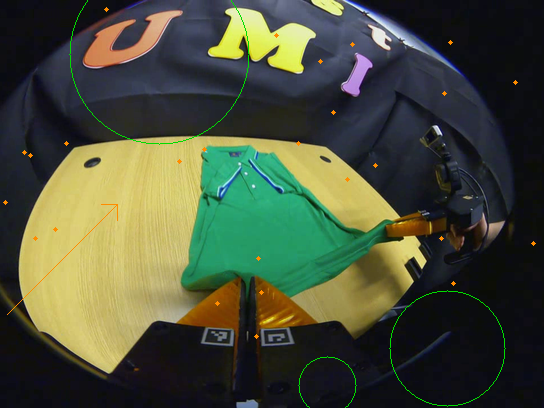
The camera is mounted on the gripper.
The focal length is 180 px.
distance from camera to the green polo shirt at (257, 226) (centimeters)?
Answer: approx. 31.3 cm
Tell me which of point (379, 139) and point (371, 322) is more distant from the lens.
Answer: point (379, 139)
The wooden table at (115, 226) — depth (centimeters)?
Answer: approx. 21.4 cm
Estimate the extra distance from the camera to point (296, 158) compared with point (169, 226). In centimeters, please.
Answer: approx. 34.6 cm
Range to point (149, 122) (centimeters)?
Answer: approx. 41.7 cm
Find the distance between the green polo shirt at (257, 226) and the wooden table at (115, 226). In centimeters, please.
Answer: approx. 25.0 cm
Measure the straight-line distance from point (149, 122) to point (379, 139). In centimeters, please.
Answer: approx. 110.7 cm
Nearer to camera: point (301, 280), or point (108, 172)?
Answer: point (301, 280)
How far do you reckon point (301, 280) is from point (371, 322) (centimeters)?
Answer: approx. 17.9 cm
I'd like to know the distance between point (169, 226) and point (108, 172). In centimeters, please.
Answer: approx. 26.2 cm
